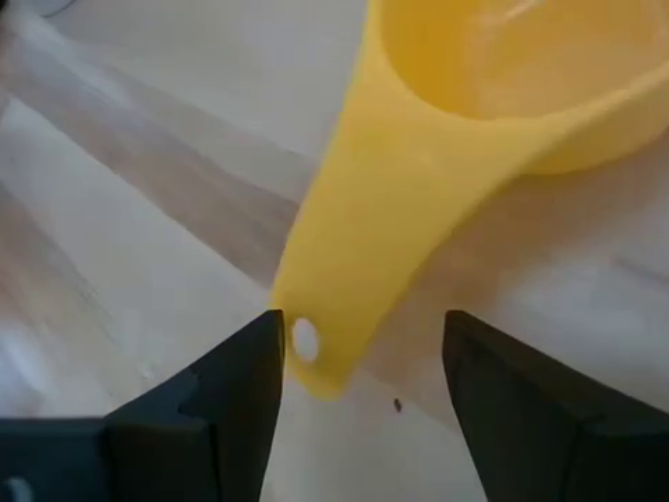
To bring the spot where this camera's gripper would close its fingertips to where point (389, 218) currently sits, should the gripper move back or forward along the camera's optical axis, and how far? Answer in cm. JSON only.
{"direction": "back", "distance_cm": 1.8}

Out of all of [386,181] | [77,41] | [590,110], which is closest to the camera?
[590,110]

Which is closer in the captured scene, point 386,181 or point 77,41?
point 386,181

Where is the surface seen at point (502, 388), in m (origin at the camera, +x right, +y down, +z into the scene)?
(0.029, 0.023, 0.078)

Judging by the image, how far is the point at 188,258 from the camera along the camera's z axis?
0.545 ft

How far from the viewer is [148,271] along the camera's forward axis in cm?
17.5

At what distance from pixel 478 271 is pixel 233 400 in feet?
0.24

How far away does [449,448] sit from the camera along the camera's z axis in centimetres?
10.6

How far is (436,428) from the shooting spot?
0.11m

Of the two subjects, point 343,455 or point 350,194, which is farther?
point 343,455

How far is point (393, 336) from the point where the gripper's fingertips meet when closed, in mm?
14

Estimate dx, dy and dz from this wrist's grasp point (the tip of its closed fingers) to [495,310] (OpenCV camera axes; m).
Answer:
(0.030, -0.005, 0.001)

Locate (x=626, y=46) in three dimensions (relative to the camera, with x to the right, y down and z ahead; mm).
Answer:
(70, -49, 110)

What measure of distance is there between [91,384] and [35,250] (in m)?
0.09

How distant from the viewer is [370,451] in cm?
11.5

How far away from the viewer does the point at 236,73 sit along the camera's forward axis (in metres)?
0.18

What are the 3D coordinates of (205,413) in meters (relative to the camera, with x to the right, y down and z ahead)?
(-0.017, 0.022, 0.060)

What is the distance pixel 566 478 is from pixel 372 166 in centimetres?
6.2

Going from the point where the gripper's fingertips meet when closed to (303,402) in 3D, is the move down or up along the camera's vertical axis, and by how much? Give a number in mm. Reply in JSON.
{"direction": "down", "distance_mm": 23}

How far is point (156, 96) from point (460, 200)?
173mm

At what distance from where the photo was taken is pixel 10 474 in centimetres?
3.4

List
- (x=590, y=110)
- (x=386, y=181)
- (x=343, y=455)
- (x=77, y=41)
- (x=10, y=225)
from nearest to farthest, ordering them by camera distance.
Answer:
(x=590, y=110), (x=386, y=181), (x=343, y=455), (x=10, y=225), (x=77, y=41)

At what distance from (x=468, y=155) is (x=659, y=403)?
0.06 meters

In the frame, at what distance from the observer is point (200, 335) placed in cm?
15.3

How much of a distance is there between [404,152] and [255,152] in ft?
0.29

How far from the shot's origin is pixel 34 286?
210 mm

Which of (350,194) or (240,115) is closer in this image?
(350,194)
